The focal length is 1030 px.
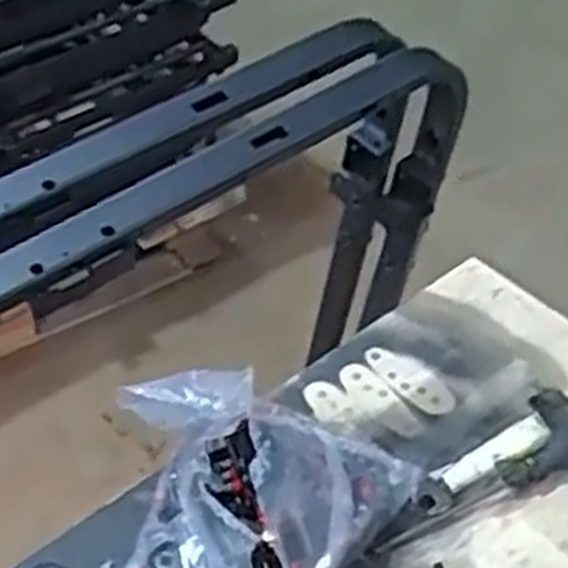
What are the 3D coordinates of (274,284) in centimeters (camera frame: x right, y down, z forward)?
(-2.0, 0.4, 205.6)

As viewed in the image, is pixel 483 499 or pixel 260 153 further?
pixel 483 499

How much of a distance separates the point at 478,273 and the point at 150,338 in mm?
1035

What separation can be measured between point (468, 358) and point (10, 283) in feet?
1.634

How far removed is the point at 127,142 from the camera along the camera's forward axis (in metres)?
0.666

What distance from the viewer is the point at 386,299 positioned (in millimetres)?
965

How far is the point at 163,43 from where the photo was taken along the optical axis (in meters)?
1.791

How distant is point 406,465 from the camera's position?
841mm

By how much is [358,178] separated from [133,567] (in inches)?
15.17

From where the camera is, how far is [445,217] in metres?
2.212

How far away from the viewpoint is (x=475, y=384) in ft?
3.003

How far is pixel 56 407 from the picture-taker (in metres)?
1.776

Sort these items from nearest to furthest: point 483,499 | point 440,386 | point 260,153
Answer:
point 260,153 → point 483,499 → point 440,386

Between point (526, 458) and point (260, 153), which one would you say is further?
point (526, 458)

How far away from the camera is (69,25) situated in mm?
1700

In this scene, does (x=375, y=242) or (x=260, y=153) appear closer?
(x=260, y=153)

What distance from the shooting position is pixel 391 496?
804mm

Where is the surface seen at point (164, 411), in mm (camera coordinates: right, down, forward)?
(-88, 94, 752)

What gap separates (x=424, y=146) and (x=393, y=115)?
0.037m

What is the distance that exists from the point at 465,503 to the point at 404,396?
0.118m

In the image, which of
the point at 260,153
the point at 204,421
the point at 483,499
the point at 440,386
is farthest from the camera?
the point at 440,386

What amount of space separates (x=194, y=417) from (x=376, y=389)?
0.215 metres

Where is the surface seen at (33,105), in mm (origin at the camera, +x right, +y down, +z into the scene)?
(-408, -289, 1674)
